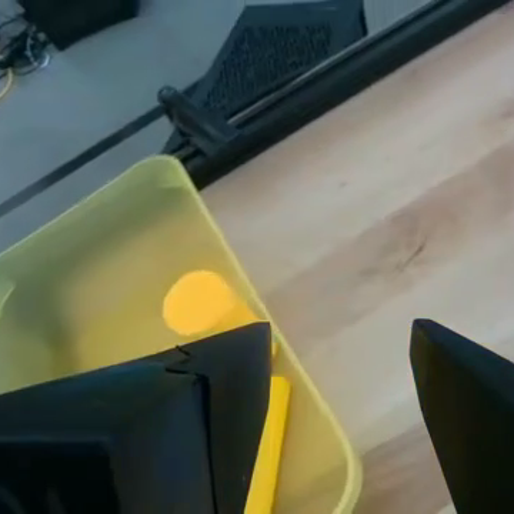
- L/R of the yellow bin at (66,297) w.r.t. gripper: left
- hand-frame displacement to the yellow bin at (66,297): 15.1 cm to the left / 6.1 cm down / 15.9 cm forward
